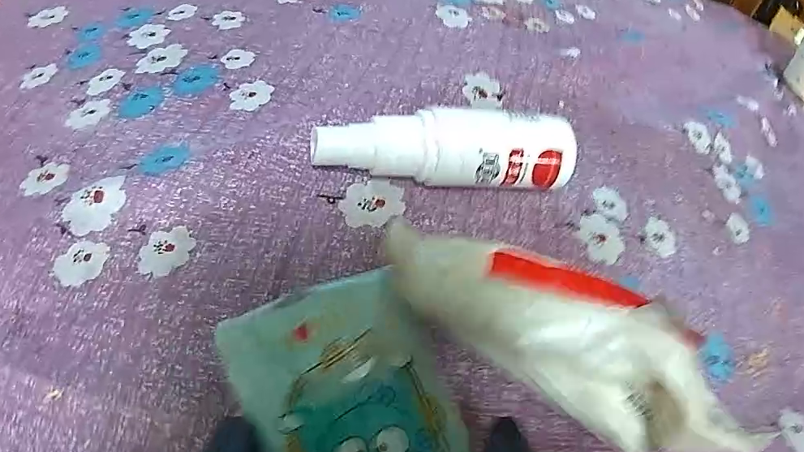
If this photo were converted to a disparity image with closer points shown lighter, which would be darker, the teal tissue pack or the white spray bottle at (446,151)?

the white spray bottle

Nudging the purple flowered cloth at (129,327) so it sits further from the image's vertical centre line means moving it which way, left or right?

left

Which edge of the photo, right or left, is the purple flowered cloth at (129,327) farther from?

right

